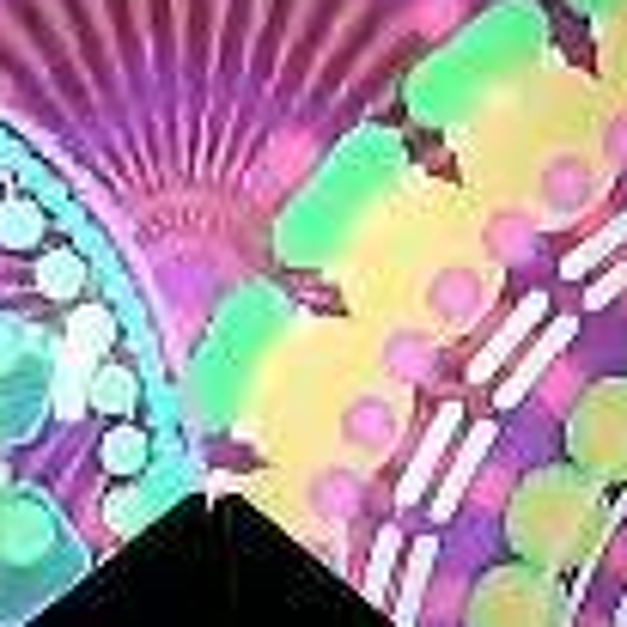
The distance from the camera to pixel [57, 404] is 47 centimeters.
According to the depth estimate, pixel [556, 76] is 48 centimeters from the camera.
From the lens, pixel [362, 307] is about 48 centimeters away.
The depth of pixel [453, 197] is 48 centimeters.
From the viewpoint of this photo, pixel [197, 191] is 47 centimeters away.
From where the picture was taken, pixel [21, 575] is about 47 centimeters away.
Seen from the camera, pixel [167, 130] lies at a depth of 46 centimeters.
